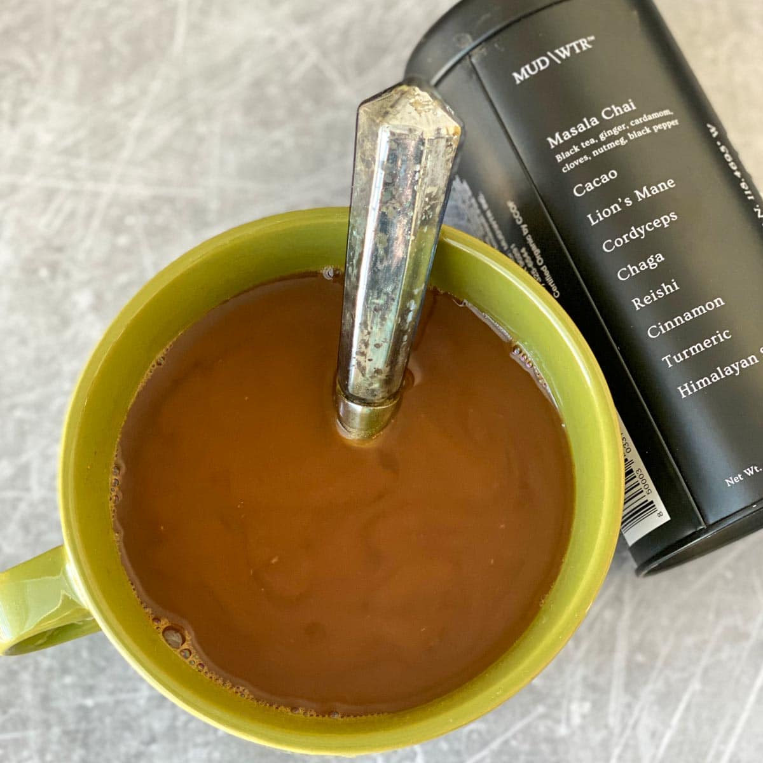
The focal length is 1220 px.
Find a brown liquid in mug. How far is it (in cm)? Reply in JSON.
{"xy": [336, 507], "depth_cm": 22.6}
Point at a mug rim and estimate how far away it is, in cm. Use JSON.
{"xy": [444, 714], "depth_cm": 20.6}
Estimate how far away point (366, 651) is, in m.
0.221
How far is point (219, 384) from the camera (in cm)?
22.9
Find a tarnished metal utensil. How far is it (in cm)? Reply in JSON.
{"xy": [390, 245], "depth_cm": 19.2}
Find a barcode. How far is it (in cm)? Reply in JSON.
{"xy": [638, 496], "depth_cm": 23.8}
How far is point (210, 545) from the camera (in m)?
0.224
